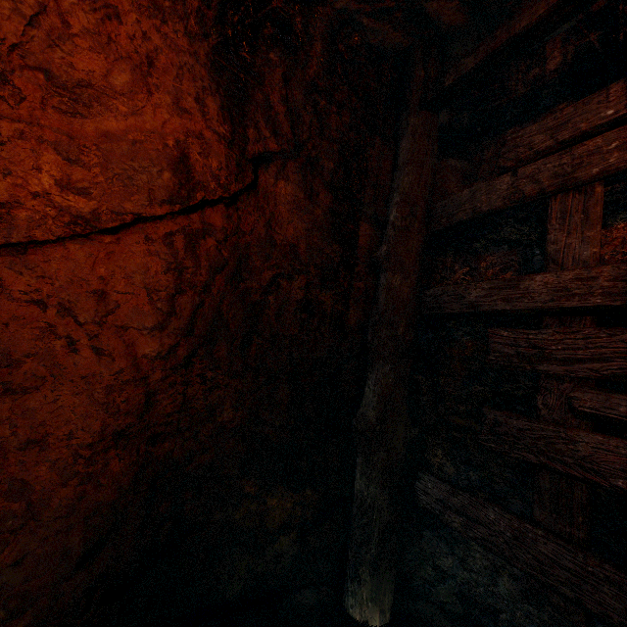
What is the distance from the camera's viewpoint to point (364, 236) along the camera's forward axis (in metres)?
2.78

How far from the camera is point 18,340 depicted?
146 centimetres

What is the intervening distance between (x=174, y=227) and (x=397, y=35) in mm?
2598

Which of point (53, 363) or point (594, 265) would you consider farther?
point (594, 265)

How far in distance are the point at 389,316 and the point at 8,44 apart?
2521 mm

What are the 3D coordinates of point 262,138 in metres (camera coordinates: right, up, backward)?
(-0.38, 1.30, -2.32)

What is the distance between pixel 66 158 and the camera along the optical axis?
1.55m

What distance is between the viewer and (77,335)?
60.2 inches

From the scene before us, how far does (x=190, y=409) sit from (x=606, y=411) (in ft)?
7.18

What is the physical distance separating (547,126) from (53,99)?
2677 mm

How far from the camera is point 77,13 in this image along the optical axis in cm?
154

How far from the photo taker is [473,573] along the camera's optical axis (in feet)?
7.78

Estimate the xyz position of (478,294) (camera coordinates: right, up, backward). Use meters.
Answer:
(1.09, 0.13, -2.07)

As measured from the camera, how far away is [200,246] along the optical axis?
1873mm

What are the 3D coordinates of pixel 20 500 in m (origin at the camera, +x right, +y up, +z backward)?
(-1.27, -0.81, -1.36)

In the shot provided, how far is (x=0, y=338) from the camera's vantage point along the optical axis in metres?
1.43

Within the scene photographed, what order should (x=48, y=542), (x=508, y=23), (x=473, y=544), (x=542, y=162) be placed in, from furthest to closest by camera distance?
(x=473, y=544), (x=508, y=23), (x=542, y=162), (x=48, y=542)

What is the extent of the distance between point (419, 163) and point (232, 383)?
2.27 metres

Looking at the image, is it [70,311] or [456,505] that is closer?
[70,311]

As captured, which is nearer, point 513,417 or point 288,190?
point 513,417

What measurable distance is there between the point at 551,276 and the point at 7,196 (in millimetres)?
2775

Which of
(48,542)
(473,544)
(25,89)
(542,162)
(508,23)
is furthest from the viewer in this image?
(473,544)

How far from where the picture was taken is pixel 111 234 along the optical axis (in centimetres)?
161
